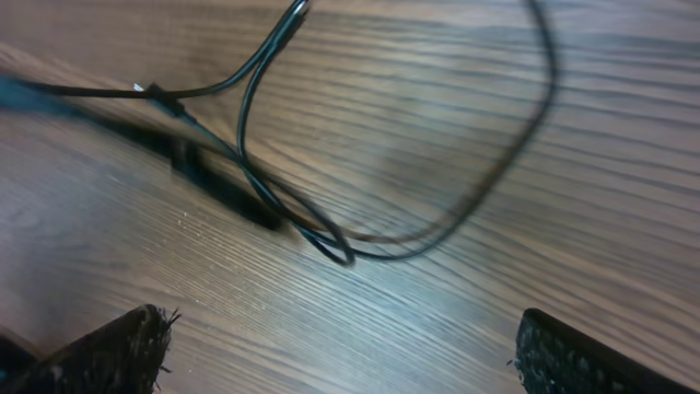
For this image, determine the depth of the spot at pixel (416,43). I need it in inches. 7.8 inches.
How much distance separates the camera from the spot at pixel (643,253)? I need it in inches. 7.3 inches.
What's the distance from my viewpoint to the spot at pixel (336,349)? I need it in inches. 10.7 inches.
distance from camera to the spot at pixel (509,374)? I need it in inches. 9.0 inches.
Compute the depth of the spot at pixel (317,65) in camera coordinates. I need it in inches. 8.7 inches.
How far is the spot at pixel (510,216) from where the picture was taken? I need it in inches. 8.1 inches.
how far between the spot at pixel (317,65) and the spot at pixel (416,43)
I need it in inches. 2.4 inches.
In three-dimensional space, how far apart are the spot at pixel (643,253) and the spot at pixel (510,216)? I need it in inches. 2.7 inches.
